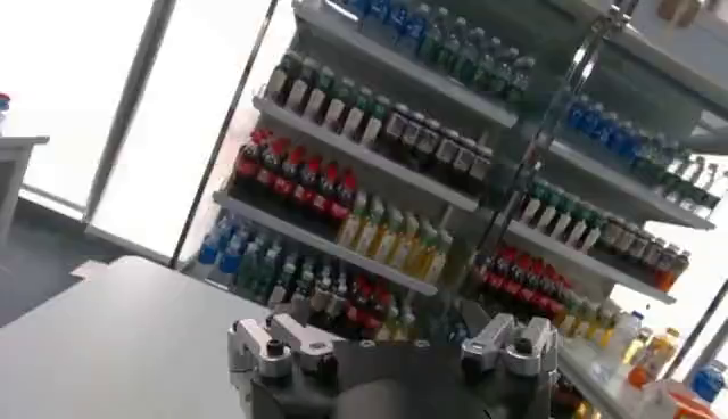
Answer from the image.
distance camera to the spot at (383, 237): 1.40 m
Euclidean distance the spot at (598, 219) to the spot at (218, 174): 1.48 m
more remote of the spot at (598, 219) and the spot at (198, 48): The spot at (198, 48)
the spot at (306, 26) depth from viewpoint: 1.40 m
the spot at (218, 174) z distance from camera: 1.30 m
